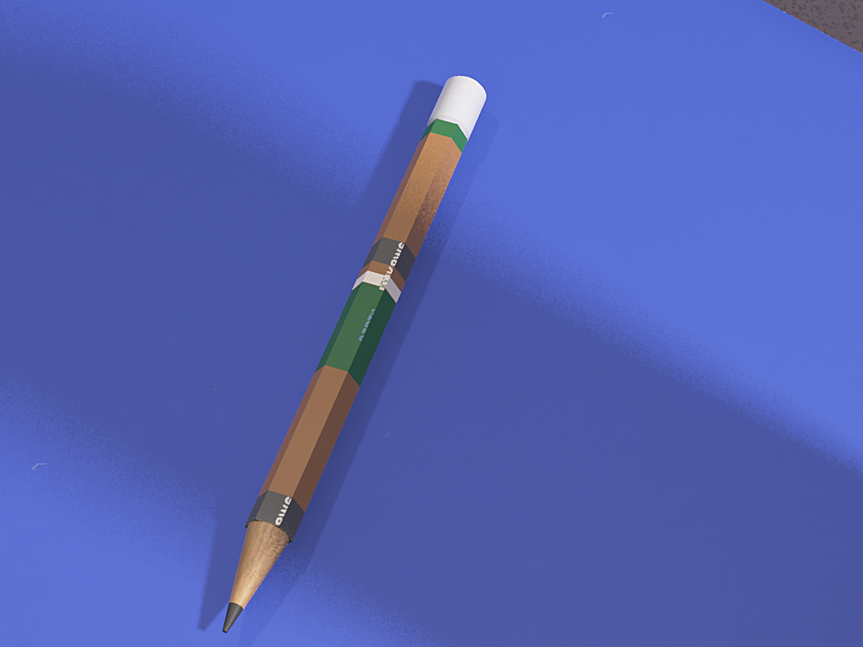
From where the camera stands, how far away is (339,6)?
1.496 ft

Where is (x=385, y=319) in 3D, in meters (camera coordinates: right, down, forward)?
(-0.009, -0.001, 0.397)

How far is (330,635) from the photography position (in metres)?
0.36

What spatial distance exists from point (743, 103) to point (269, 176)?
0.11 meters

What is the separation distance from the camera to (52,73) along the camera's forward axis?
1.453 ft

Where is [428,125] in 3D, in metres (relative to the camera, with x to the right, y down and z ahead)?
(-0.001, -0.043, 0.427)

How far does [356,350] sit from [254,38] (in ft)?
0.32

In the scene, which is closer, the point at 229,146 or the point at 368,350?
the point at 368,350

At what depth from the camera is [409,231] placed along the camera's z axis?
40.6 cm

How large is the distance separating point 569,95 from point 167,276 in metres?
0.10

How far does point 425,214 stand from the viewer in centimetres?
41.1

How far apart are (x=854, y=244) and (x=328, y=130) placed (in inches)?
4.59

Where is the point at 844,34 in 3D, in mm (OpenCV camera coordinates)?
(94, -66, 449)

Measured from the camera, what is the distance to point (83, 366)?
0.40m

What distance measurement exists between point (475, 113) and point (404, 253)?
43 mm

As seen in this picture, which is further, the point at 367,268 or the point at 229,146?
the point at 229,146

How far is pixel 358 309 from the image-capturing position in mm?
395

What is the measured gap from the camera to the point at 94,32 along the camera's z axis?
45.0 cm

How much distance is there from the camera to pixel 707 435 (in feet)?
1.28

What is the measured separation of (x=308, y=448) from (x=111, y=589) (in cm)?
4.5
